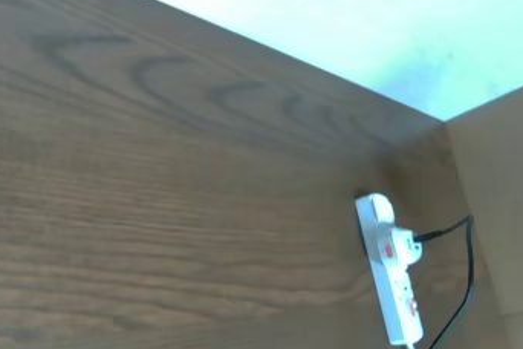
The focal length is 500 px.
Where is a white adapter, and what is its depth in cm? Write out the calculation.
Location: (392, 247)
Edge pixels: (379, 195), (417, 340)
Apparent size = √((417 - 379)² + (340 - 195)²) = 150 px
Physical size ≈ 20.4 cm
Depth = focal length · physical size / apparent size = 500 · 20.4 / 150 = 68.0 cm
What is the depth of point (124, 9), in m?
0.52
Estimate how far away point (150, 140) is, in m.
0.49
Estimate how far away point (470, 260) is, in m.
0.93
